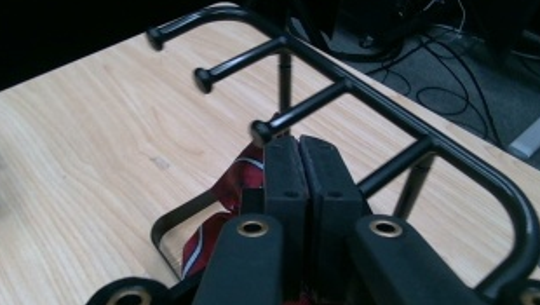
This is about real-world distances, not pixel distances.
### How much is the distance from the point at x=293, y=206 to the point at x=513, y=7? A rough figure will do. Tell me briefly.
Roughly 158cm in a straight line.

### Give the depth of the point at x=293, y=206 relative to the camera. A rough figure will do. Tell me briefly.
Its depth is about 8cm.

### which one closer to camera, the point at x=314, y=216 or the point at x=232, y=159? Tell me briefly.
The closer one is the point at x=314, y=216.

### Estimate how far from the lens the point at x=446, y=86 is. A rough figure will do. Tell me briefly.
Roughly 153cm.

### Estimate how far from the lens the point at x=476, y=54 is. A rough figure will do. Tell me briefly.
Maybe 168cm.

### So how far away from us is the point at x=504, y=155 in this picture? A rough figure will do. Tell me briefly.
40cm from the camera.

